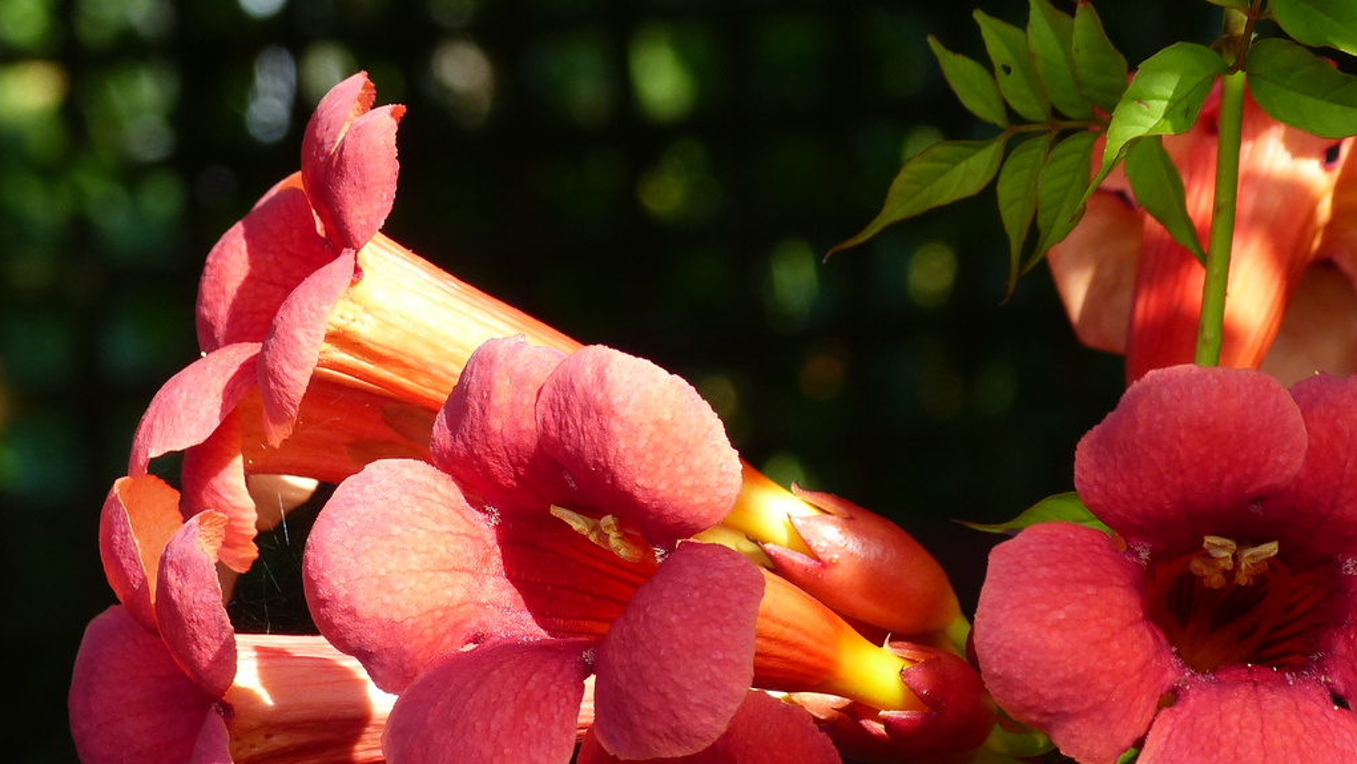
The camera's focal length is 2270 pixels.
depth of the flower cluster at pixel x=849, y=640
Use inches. Approx. 10.0in
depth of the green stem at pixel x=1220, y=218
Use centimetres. Approx. 24.6cm
